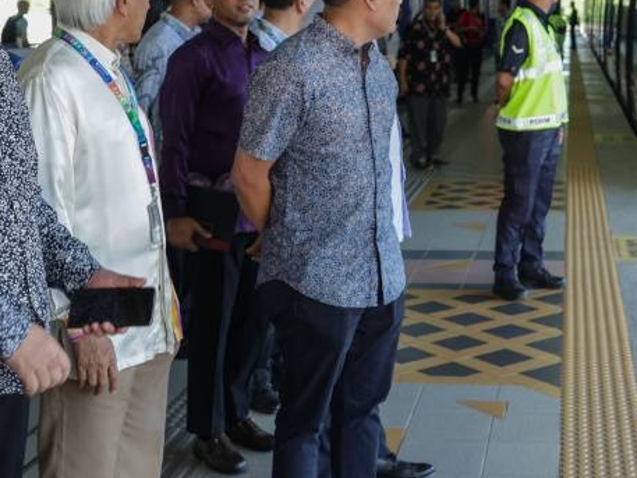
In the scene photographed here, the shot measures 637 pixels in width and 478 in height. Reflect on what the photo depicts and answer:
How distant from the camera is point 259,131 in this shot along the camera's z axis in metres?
3.07

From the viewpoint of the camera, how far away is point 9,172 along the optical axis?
2.17m

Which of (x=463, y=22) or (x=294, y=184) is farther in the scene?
(x=463, y=22)

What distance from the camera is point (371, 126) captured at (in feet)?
10.4

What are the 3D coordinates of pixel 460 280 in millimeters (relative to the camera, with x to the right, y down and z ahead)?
(858, 251, 7053)

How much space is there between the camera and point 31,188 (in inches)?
89.0

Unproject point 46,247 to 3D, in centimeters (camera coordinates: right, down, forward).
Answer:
(-56, 2, 245)

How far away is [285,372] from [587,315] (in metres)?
3.20

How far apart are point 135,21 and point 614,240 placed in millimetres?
5662

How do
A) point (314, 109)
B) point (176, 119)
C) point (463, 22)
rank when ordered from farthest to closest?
point (463, 22), point (176, 119), point (314, 109)

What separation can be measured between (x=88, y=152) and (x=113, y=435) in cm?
69

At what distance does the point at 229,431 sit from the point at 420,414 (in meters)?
0.82

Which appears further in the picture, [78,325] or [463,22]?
[463,22]

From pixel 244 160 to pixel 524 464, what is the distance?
174cm

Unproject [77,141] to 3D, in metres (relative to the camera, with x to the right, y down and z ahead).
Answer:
(-0.56, -0.23, 2.73)

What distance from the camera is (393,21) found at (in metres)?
3.20

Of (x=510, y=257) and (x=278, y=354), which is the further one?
(x=510, y=257)

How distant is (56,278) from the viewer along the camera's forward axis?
2488mm

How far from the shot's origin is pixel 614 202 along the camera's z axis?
9.43m

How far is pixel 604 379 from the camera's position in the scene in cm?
507

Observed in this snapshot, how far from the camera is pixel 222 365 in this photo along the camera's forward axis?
4.22 metres

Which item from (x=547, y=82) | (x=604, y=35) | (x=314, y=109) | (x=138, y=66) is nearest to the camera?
(x=314, y=109)

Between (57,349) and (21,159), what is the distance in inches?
14.4
